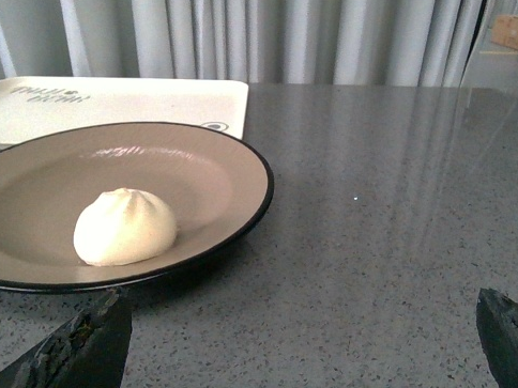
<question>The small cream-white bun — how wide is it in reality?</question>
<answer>Around 2.2 inches</answer>
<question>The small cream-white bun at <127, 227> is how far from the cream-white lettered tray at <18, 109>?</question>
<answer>Around 18.1 inches</answer>
